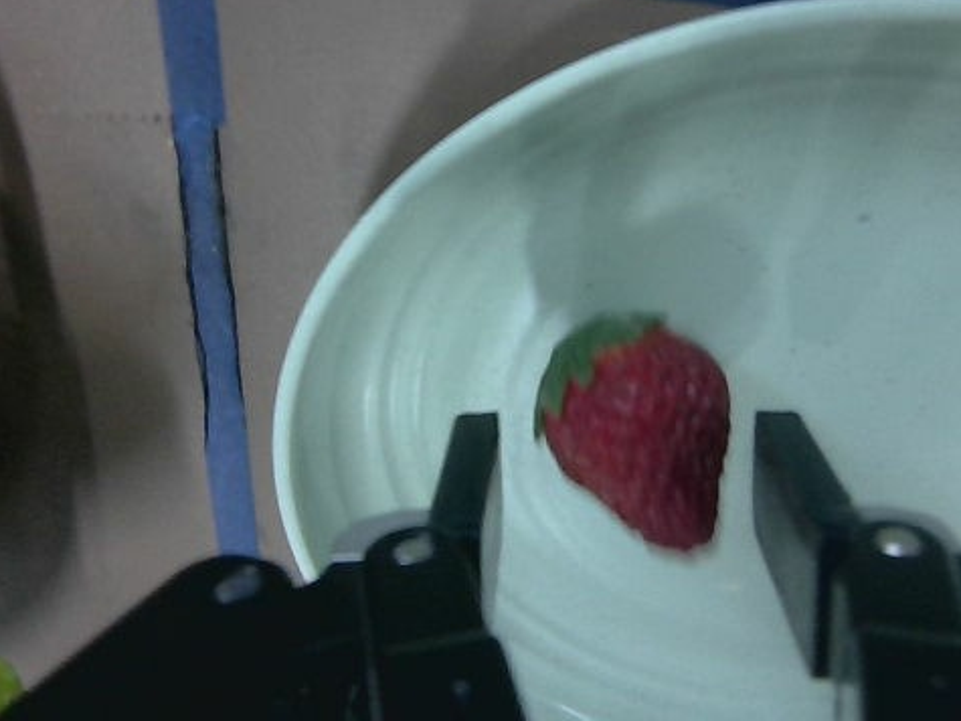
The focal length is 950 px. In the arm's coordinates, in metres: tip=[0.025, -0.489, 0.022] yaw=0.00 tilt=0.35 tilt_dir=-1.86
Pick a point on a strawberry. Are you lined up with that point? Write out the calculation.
Strawberry: pixel (634, 397)
Going straight down, the gripper lands at: (630, 462)
Gap right in the picture ~ 0.000 m
Gap up in the picture ~ 0.017 m
Picture right, in the arm's axes = (cos(yaw), sin(yaw)) = (cos(0.00), sin(0.00)) = (1.000, 0.000)
Picture up, in the arm's axes = (-sin(yaw), cos(yaw)) = (0.000, 1.000)
Move = gap right * picture right + gap up * picture up = 0.000 * (1.000, 0.000) + 0.017 * (0.000, 1.000) = (0.000, 0.017) m
New position = tip + move = (0.025, -0.489) + (0.000, 0.017) = (0.025, -0.472) m
Length of the move = sqrt(0.000**2 + 0.017**2) = 0.017 m
Lined up (within 0.02 m)? 0.017 < 0.02, so yes
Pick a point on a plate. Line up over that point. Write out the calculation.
Plate: pixel (913, 205)
Going straight down, the gripper lands at: (630, 462)
Gap right in the picture ~ 0.042 m
Gap up in the picture ~ 0.041 m
Picture right, in the arm's axes = (cos(yaw), sin(yaw)) = (cos(0.00), sin(0.00)) = (1.000, 0.000)
Picture up, in the arm's axes = (-sin(yaw), cos(yaw)) = (0.000, 1.000)
Move = gap right * picture right + gap up * picture up = 0.042 * (1.000, 0.000) + 0.041 * (0.000, 1.000) = (0.042, 0.041) m
New position = tip + move = (0.025, -0.489) + (0.042, 0.041) = (0.067, -0.448) m
Length of the move = sqrt(0.042**2 + 0.041**2) = 0.059 m
Lined up already (within 0.02 m)? 0.059 >= 0.02, so no
